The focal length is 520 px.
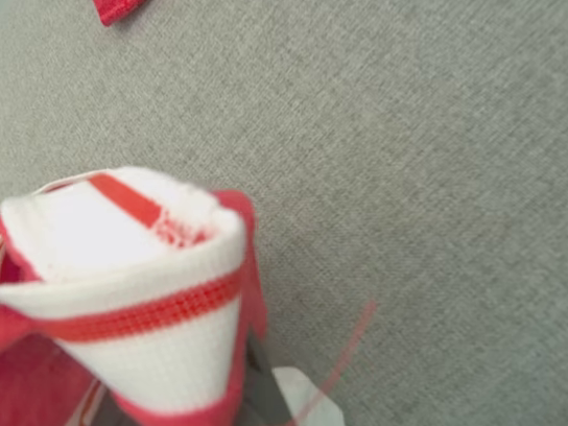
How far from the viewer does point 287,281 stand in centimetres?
15.4

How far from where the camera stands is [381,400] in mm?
137

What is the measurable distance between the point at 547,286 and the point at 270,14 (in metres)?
0.113

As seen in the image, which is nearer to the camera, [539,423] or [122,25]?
[539,423]

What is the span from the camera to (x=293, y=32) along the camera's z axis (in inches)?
6.62

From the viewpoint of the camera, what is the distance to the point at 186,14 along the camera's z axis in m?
0.196

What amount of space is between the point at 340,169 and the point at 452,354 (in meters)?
0.056

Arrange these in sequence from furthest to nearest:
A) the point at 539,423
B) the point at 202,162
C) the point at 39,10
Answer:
1. the point at 39,10
2. the point at 202,162
3. the point at 539,423

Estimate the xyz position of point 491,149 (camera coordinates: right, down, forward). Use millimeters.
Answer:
(48, -15, 136)

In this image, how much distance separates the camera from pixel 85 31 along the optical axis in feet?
0.760

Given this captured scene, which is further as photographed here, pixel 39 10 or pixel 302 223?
pixel 39 10

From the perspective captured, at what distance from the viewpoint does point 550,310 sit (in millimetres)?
124

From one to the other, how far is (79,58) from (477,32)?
166 mm

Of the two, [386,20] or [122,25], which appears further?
[122,25]

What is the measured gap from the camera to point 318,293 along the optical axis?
14.9cm

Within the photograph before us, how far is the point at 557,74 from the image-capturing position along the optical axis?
0.131 m

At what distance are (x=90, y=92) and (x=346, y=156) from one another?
12.5 cm

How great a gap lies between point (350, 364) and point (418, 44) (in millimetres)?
87

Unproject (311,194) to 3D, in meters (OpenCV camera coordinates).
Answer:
(0.007, -0.005, 0.155)

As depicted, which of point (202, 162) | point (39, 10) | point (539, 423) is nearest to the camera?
point (539, 423)

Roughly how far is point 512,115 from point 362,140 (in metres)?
0.035

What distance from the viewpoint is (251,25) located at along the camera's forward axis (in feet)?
0.582

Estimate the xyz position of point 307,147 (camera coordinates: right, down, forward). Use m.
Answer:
(0.006, -0.019, 0.158)
